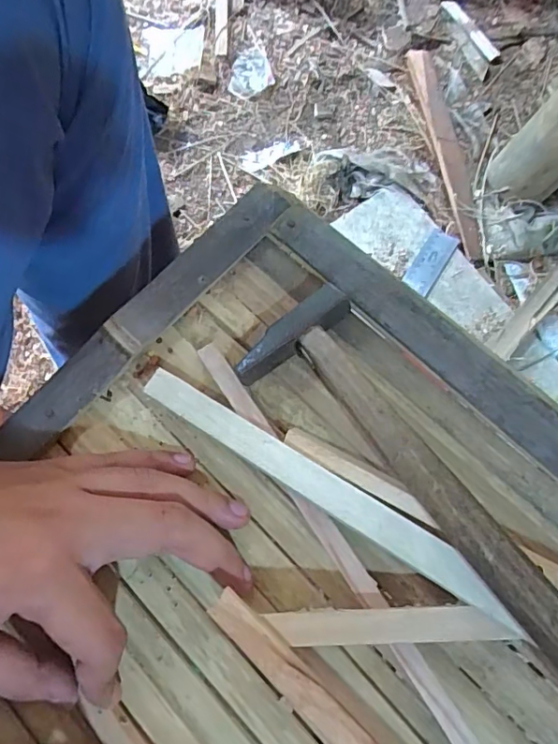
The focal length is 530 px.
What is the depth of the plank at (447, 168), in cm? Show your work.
Opposite edges: (416, 50), (480, 258)
Real size ≈ 29.9 cm
Apparent size = √((480 - 416)² + (258 - 50)²) = 218 px
Distance = focal length × real size / apparent size = 530 × 29.9 / 218 = 72.7 cm
